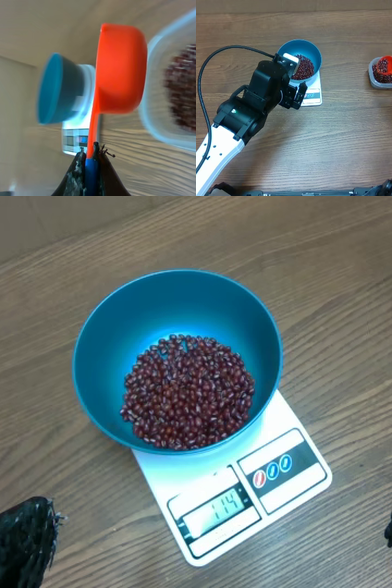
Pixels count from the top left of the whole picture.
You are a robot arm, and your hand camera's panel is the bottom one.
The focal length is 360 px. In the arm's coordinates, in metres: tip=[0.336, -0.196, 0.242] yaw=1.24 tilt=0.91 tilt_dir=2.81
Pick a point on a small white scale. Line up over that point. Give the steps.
Small white scale: at (253, 495)
Spot straight below the gripper: (223, 548)
Gap right in the picture ≈ 0.025 m
Gap up in the picture ≈ 0.044 m
Picture right, in the arm's axes = (cos(yaw), sin(yaw)) = (cos(1.24), sin(1.24)) = (0.325, 0.946)
Picture up, in the arm's axes = (-sin(yaw), cos(yaw)) = (-0.946, 0.325)
Move = gap right · picture right + gap up · picture up = 0.025 · (0.325, 0.946) + 0.044 · (-0.946, 0.325) = (-0.033, 0.038) m
New position = tip + move = (0.336, -0.196) + (-0.033, 0.038) = (0.303, -0.158) m
Distance to move = √((-0.033)² + 0.038²) = 0.050 m
Lined up already (within 0.02 m)? 0.050 ≥ 0.02, so no
